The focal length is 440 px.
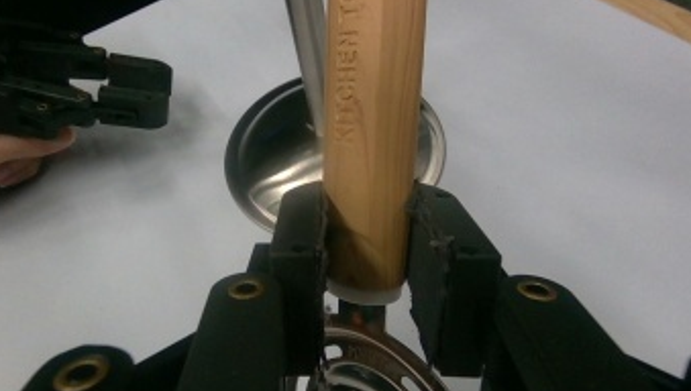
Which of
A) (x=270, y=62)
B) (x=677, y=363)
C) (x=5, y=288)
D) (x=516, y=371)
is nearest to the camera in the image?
(x=516, y=371)

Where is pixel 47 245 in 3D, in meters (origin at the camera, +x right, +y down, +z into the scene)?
(-0.195, 0.033, 0.276)

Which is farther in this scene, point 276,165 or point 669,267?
point 276,165

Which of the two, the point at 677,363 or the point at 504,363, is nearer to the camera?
the point at 504,363

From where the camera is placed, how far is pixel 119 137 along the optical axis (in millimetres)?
324

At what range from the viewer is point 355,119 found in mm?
94

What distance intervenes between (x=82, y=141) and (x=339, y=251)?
307 millimetres

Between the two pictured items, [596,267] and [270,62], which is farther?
[270,62]

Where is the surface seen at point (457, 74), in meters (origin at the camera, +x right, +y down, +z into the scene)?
(0.081, -0.088, 0.328)

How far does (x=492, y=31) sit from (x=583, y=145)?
0.12m

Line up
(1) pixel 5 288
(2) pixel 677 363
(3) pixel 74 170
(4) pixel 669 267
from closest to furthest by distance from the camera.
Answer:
(2) pixel 677 363, (4) pixel 669 267, (1) pixel 5 288, (3) pixel 74 170

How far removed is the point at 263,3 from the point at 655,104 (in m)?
0.32

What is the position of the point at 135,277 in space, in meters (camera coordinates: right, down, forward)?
(-0.127, 0.050, 0.259)

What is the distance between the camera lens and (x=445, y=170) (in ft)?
0.93

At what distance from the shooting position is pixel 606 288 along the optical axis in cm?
23.4

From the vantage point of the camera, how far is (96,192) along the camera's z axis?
298 mm

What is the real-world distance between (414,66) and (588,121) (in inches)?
9.66

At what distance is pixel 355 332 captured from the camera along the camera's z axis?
94 millimetres

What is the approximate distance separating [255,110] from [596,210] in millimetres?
228

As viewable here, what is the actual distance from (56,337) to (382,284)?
23.4cm

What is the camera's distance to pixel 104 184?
30.1cm

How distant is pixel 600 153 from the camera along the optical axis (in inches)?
11.01

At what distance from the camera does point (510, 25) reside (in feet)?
1.15
